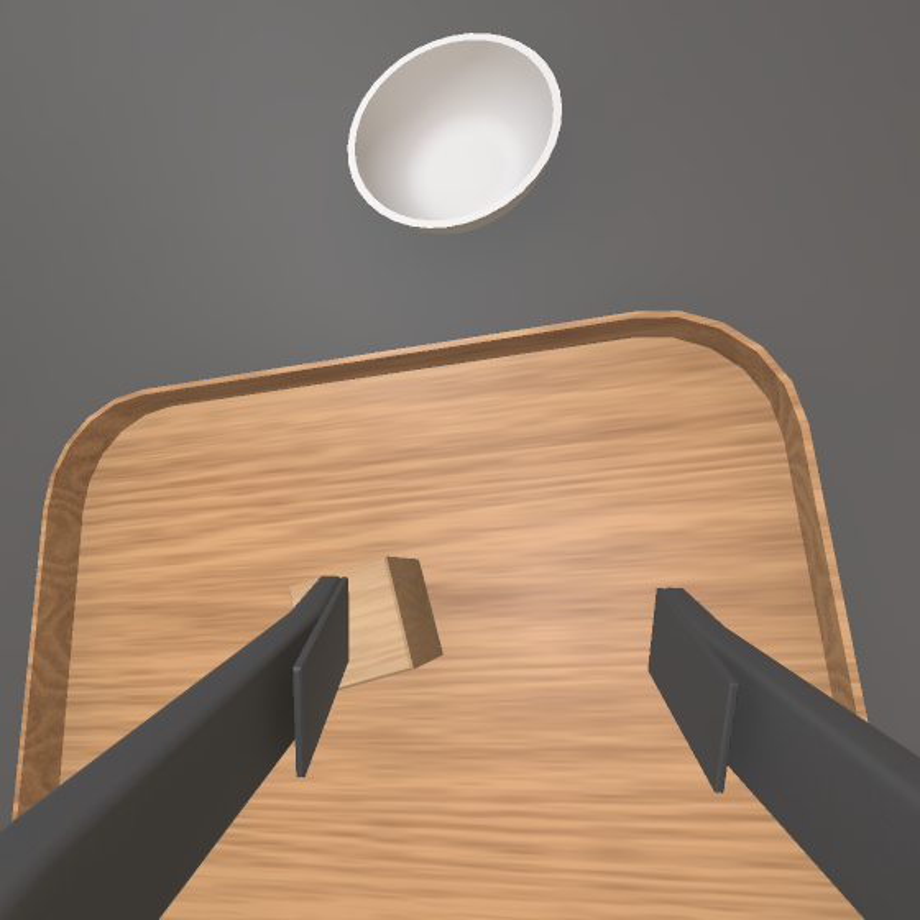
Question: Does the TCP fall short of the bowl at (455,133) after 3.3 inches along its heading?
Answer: yes

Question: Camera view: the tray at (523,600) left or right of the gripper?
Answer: For the tray at (523,600), it's right.

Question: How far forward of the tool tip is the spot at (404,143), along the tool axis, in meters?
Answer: Something like 0.130 meters.

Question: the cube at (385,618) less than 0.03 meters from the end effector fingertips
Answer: no

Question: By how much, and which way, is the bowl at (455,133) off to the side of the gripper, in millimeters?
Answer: About 13 millimeters left.

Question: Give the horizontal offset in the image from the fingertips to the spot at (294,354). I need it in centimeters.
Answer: 8.1 centimeters left, more or less.

